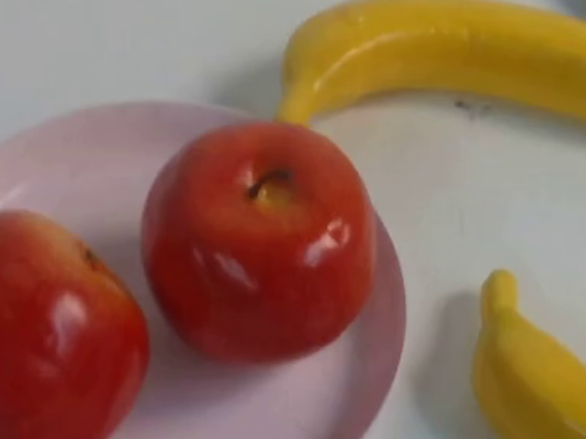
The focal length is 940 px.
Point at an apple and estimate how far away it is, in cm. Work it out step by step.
Position in the image: (261, 220)
Edge pixels: (259, 122), (259, 361)
Size in pixels = 361 - 122 = 239 px
Actual size: about 7.7 cm
Depth = focal length * actual size / size in pixels = 940 * 7.7 / 239 = 30.3 cm
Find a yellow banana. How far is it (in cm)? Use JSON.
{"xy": [555, 61], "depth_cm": 38.8}
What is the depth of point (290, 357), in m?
0.310
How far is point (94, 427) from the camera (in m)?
0.283
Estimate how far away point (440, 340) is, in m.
0.350
